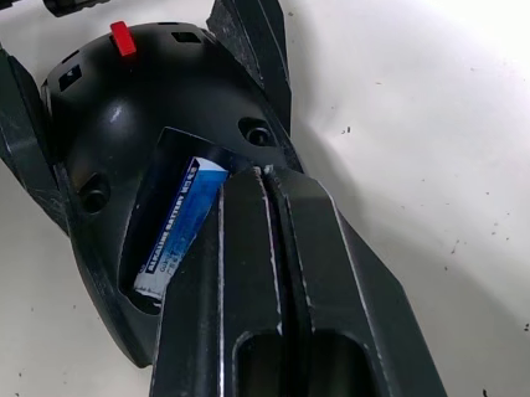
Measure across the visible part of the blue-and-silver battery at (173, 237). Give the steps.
Physical span ≈ 3.3 cm
Endpoints: (145, 296), (212, 161)
Span in pixels = √((212 − 145)² + (296 − 161)²) = 151 px
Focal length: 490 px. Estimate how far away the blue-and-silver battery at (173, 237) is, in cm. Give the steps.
Depth = focal length × physical span ÷ span in pixels = 490 × 3.3 ÷ 151 = 10.7 cm
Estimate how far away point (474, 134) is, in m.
0.138
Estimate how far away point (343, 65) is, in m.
0.155
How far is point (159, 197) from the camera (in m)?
0.109
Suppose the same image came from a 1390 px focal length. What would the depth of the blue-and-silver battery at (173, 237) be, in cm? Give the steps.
Depth = focal length × physical span ÷ span in pixels = 1390 × 3.3 ÷ 151 = 30.4 cm
